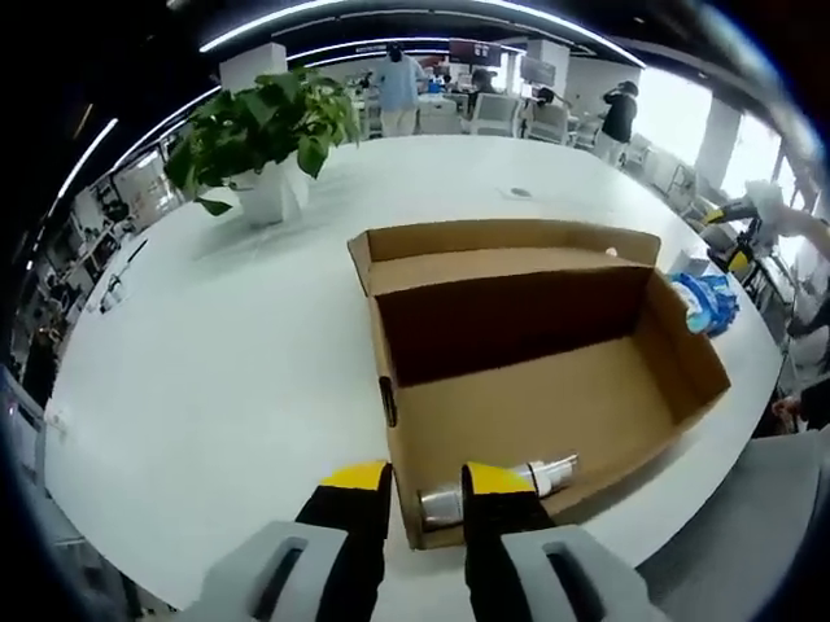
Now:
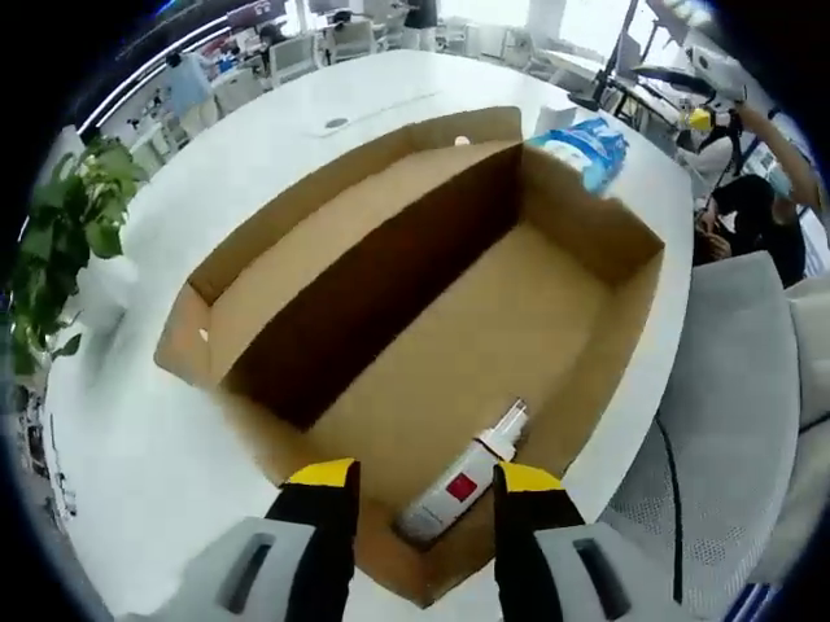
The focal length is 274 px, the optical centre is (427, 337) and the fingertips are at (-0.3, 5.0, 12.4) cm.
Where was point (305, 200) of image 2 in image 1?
[476, 237]
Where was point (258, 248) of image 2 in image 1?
[428, 248]
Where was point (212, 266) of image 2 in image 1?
[387, 236]
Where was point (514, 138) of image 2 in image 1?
[650, 263]
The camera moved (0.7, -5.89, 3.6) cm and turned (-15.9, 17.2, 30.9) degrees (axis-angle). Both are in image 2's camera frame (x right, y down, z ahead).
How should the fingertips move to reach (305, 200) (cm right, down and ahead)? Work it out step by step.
Same point in image 1: (476, 237)
Lens distortion: too large to triangulate
Depth ≈ 23.2 cm
Right of the camera ≈ -12.4 cm
Down from the camera ≈ -14.0 cm
From the fingertips = (right, down, depth) - fingertips = (-12.4, -14.0, 23.2) - (-0.3, 5.0, 12.4) = (-12.1, -19.0, 10.8) cm
Between the fingers? no
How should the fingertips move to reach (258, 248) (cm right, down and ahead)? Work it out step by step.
Same point in image 1: (428, 248)
Lens distortion: too large to triangulate
Depth ≈ 21.9 cm
Right of the camera ≈ -16.4 cm
Down from the camera ≈ -8.7 cm
From the fingertips = (right, down, depth) - fingertips = (-16.4, -8.7, 21.9) - (-0.3, 5.0, 12.4) = (-16.1, -13.7, 9.5) cm
Between the fingers? no
